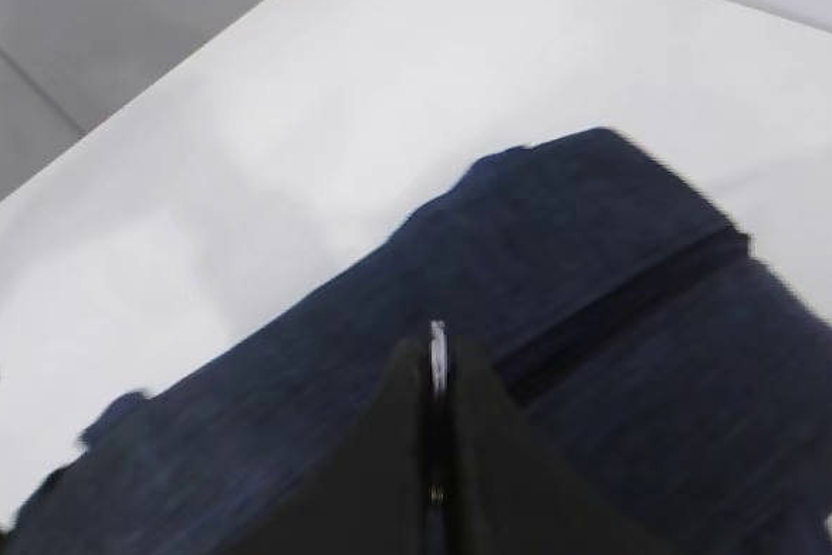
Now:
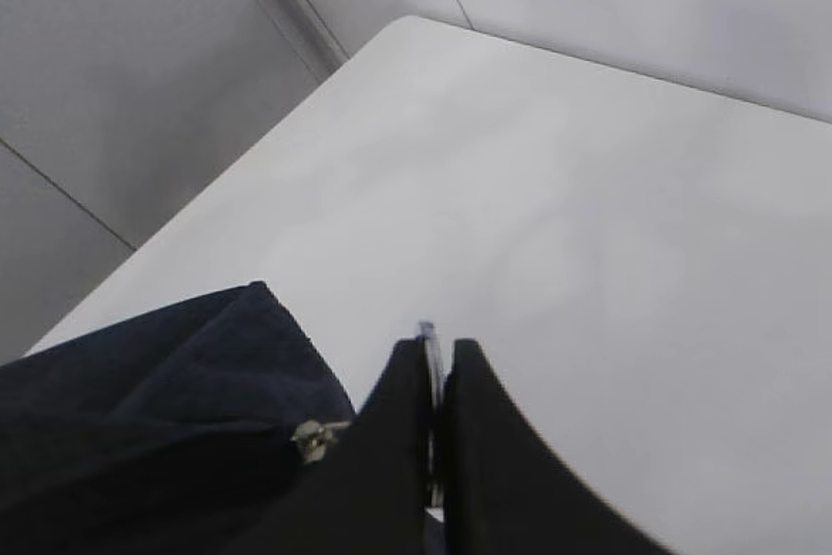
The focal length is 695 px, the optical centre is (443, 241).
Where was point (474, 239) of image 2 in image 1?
[485, 118]
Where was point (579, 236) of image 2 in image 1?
[589, 119]
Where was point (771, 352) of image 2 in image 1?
[763, 218]
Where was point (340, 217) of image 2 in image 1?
[341, 92]
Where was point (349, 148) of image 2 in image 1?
[347, 27]
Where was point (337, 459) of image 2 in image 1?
on the gripper
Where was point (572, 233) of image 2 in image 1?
[582, 116]
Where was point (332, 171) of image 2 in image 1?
[329, 48]
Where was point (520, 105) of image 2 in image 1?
out of view
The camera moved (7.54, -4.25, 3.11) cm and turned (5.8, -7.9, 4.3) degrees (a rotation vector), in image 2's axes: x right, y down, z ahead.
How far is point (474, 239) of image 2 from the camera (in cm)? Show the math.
Same point in image 1: (485, 118)
Lens distortion: small
Without the rotation = (485, 118) rotated by (-5.8, 7.9, -4.3) degrees = (575, 182)
Parallax in x = 575 - 474 = 101 px
Pixels from centre = 575 - 443 = 132 px
Depth = (focal length * move right - pixels from centre * move ahead) / parallax = (695 * 7.54 - 132 * 3.11) / 101 = (5240.3 - 410.52) / 101 = 4829.78 / 101 = 47.8 cm
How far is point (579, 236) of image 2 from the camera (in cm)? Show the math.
Same point in image 1: (589, 119)
Lens distortion: small
Without the rotation = (589, 119) rotated by (-5.8, 7.9, -4.3) degrees = (683, 173)
Parallax in x = 683 - 579 = 104 px
Pixels from centre = 683 - 443 = 240 px
Depth = (focal length * move right - pixels from centre * move ahead) / parallax = (695 * 7.54 - 240 * 3.11) / 104 = (5240.3 - 746.4) / 104 = 4493.9 / 104 = 43.2 cm
